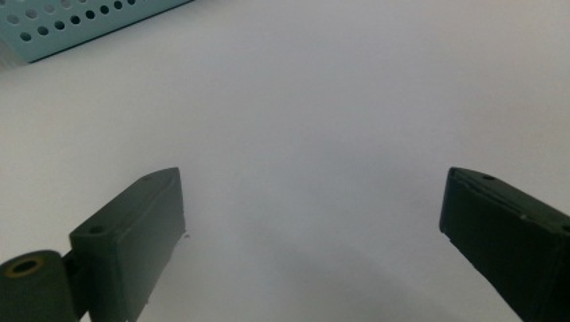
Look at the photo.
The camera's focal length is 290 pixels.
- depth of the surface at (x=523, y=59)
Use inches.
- 9.0 in.
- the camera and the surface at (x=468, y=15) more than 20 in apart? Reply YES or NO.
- NO.
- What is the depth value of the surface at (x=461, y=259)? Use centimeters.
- 13.1 cm.
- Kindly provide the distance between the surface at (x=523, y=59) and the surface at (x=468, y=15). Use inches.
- 3.4 in.
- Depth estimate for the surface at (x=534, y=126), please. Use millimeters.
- 181 mm.
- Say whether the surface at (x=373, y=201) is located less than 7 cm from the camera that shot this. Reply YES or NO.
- NO.
